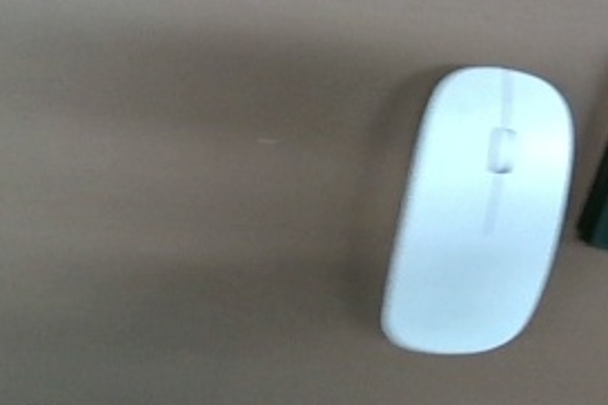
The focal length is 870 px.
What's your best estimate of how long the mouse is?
0.113 m
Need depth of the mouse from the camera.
0.312 m
